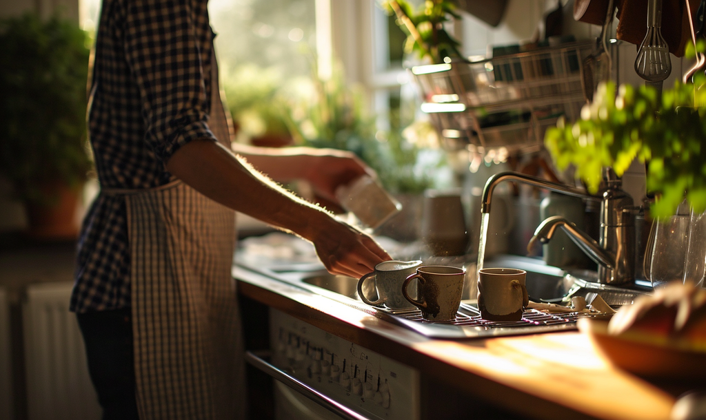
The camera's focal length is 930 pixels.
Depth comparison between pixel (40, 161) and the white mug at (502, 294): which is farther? pixel (40, 161)
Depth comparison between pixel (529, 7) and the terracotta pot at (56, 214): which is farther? terracotta pot at (56, 214)
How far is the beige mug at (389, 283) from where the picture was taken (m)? 1.666
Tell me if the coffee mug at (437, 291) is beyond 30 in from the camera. yes
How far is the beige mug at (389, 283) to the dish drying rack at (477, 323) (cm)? 18.6
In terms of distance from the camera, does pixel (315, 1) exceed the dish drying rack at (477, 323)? yes
